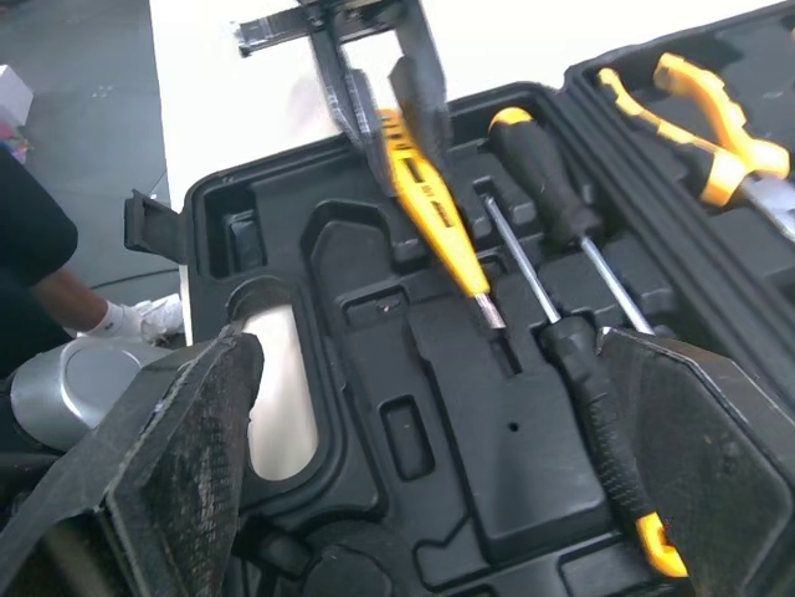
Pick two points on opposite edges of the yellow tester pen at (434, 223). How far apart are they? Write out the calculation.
Actual size ≈ 1.8 cm
Edges: (421, 233), (456, 210)
Size in pixels = √((456 - 421)² + (233 - 210)²) = 42 px
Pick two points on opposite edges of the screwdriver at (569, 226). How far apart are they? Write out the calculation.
Actual size ≈ 2.0 cm
Edges: (550, 239), (593, 211)
Size in pixels = √((593 - 550)² + (239 - 211)²) = 51 px
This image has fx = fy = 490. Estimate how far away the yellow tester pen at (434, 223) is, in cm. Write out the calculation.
Depth = focal length × actual size / size in pixels = 490 × 1.8 / 42 = 21.0 cm
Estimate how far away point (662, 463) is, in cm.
8.0
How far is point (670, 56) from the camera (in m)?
0.25
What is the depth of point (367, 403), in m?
0.18
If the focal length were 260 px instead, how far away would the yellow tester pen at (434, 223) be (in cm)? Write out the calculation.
Depth = focal length × actual size / size in pixels = 260 × 1.8 / 42 = 11.1 cm
